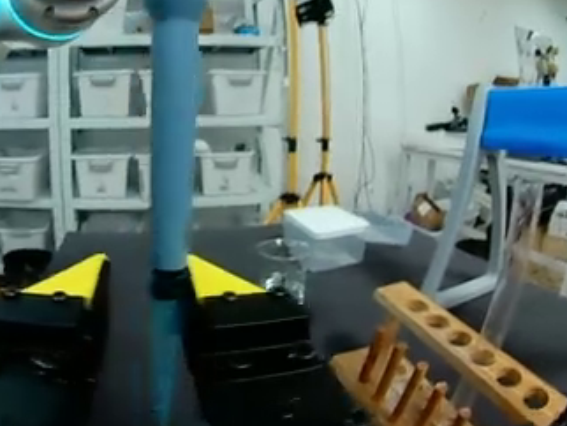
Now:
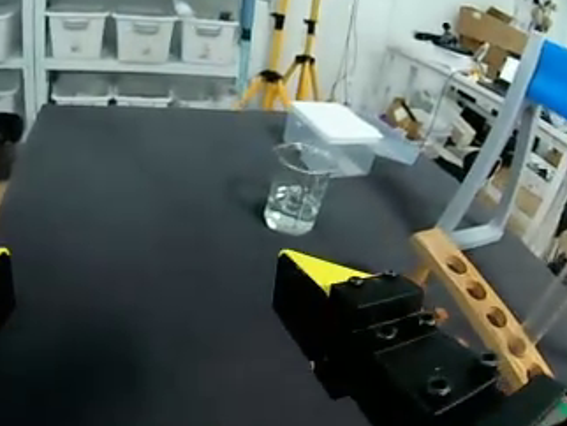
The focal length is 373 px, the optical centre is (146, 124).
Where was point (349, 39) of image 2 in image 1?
[364, 149]
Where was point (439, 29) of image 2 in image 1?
[448, 115]
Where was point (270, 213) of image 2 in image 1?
hidden
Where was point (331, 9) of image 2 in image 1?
[342, 124]
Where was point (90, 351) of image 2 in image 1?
[96, 401]
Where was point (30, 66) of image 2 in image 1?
[59, 205]
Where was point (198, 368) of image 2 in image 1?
[187, 414]
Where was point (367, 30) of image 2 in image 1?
[381, 137]
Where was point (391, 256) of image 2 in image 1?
[379, 321]
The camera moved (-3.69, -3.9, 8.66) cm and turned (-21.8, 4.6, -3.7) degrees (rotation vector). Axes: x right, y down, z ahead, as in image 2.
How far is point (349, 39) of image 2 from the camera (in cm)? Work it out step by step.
In image 1: (364, 149)
Lens distortion: too large to triangulate
Depth ~ 231.9 cm
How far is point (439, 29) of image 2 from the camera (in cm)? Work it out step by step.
In image 1: (448, 115)
Lens distortion: too large to triangulate
Depth ~ 235.1 cm
